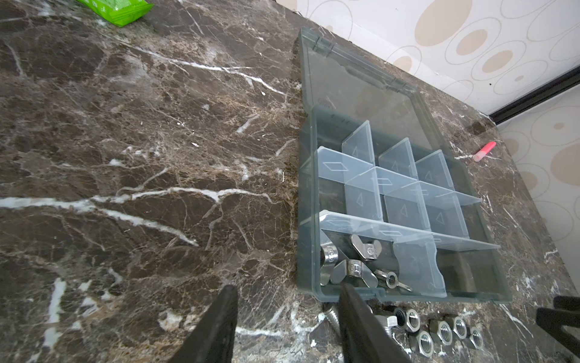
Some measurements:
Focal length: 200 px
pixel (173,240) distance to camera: 7.1 in
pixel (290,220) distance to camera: 9.2 in
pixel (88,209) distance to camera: 6.5 in
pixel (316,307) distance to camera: 8.2 in
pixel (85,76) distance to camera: 7.8 in
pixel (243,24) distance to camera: 12.6 in
